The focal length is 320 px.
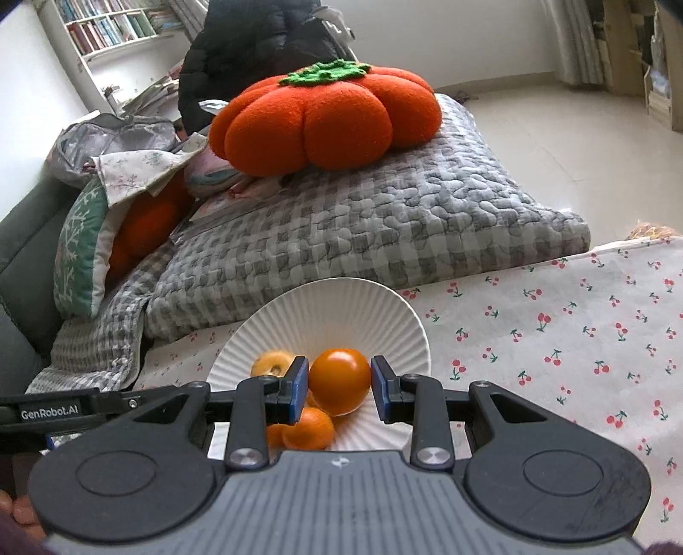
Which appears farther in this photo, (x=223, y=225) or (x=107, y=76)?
(x=107, y=76)

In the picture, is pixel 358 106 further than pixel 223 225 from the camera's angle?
No

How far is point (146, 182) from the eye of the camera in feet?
1.68

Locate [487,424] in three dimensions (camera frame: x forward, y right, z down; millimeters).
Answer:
(67, 36, 33)

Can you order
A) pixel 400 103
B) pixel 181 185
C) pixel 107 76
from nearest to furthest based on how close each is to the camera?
pixel 400 103
pixel 181 185
pixel 107 76

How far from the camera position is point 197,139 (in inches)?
27.14

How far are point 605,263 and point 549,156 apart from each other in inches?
41.07

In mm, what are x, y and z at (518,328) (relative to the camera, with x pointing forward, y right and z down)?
(240, 154, 33)

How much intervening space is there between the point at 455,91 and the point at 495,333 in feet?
7.04

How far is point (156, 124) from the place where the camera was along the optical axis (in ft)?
2.70

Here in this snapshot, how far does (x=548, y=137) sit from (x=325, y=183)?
1254 mm

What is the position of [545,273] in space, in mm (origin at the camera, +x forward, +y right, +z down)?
(254, 195, -15)

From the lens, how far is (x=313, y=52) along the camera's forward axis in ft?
2.40

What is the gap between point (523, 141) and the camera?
1.10 metres

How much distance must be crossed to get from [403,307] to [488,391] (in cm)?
16.6

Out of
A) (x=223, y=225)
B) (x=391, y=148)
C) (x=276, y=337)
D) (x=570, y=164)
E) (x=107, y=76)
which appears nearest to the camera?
(x=276, y=337)

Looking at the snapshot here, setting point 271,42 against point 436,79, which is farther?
point 436,79

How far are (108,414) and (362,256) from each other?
26.4 cm

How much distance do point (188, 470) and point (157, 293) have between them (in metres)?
0.46

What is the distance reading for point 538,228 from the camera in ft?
0.86

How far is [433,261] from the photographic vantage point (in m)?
0.30

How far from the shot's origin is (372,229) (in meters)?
0.32

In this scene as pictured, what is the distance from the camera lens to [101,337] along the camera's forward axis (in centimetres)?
44.8
